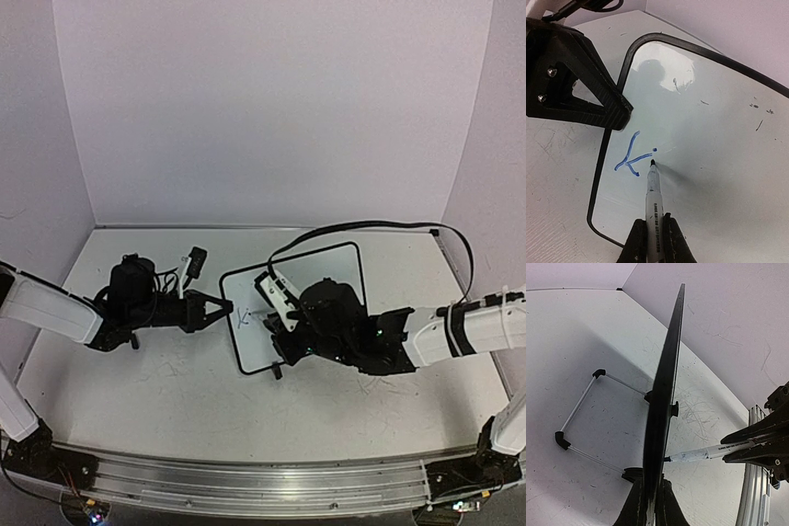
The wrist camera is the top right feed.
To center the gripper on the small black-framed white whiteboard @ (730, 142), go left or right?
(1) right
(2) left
(1) right
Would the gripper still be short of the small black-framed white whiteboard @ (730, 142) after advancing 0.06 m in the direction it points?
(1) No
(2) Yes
(1) No
